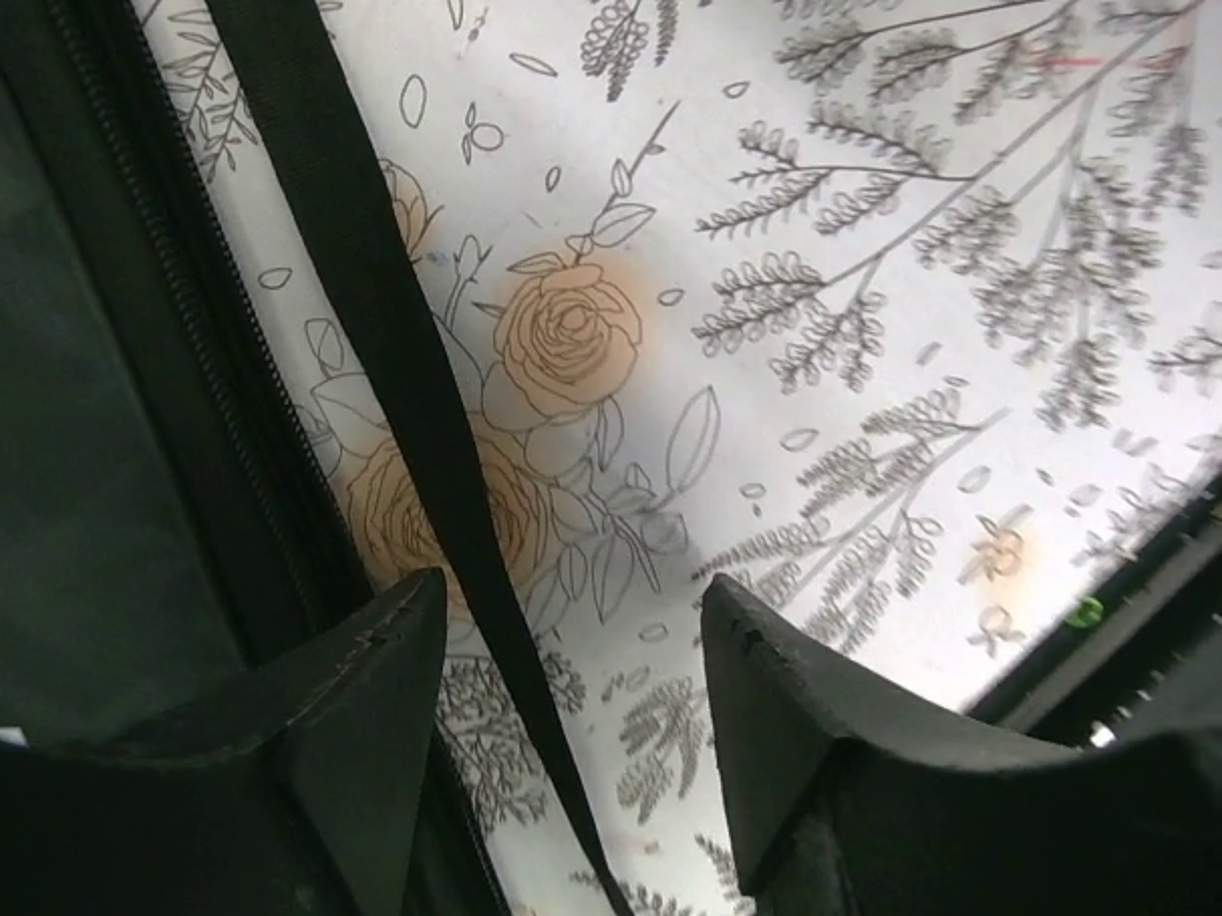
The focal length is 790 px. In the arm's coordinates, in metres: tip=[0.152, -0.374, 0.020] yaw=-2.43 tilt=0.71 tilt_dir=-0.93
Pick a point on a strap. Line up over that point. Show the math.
Strap: at (302, 105)
Spot straight below the gripper: (569, 584)
Gap right in the picture ≈ -0.047 m
Gap up in the picture ≈ 0.086 m
Picture right, in the arm's axes = (cos(yaw), sin(yaw)) = (cos(-2.43), sin(-2.43)) = (-0.757, -0.653)
Picture up, in the arm's axes = (-sin(yaw), cos(yaw)) = (0.653, -0.757)
Move = gap right × picture right + gap up × picture up = -0.047 × (-0.757, -0.653) + 0.086 × (0.653, -0.757) = (0.092, -0.034) m
Goal = tip + move = (0.152, -0.374) + (0.092, -0.034) = (0.244, -0.408) m
Distance to move = √(0.092² + (-0.034)²) = 0.098 m
Lined up before the move (within 0.02 m)? 0.098 ≥ 0.02, so no
